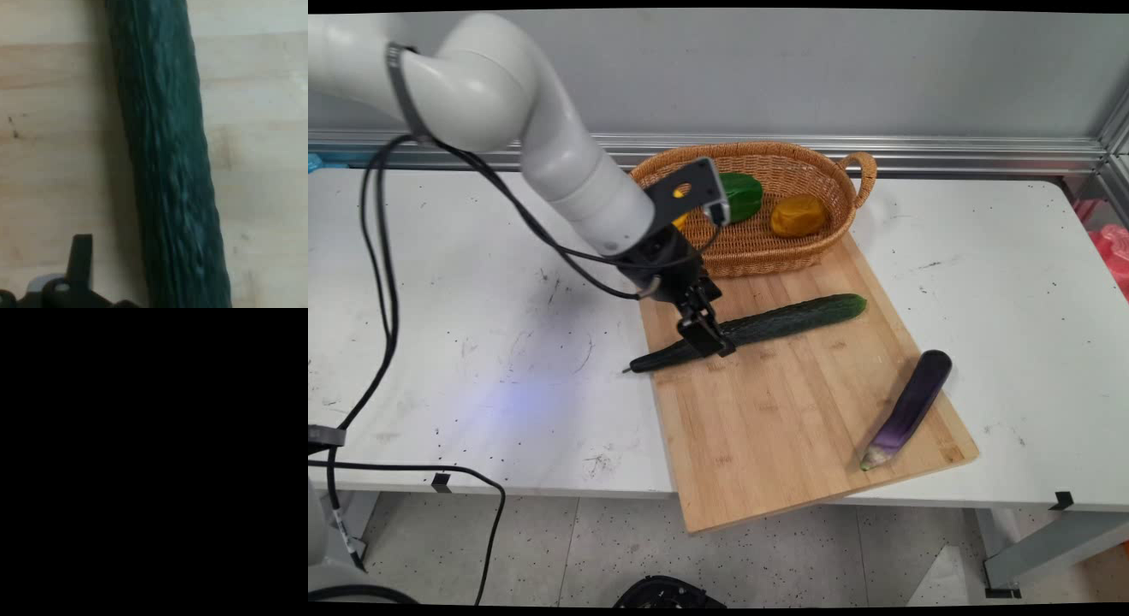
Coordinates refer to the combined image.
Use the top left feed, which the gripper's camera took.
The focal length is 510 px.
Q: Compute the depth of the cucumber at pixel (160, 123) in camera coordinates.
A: The cucumber at pixel (160, 123) sits about 22.2 centimeters away.
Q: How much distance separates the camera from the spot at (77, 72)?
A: The depth is 26.5 centimeters.
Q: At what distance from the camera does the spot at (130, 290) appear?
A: The spot at (130, 290) sits about 24.1 centimeters away.
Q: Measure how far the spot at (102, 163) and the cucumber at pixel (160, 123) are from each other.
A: ~4.7 centimeters
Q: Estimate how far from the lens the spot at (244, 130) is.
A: 26.8 centimeters from the camera.
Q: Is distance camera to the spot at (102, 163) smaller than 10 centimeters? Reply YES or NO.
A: NO
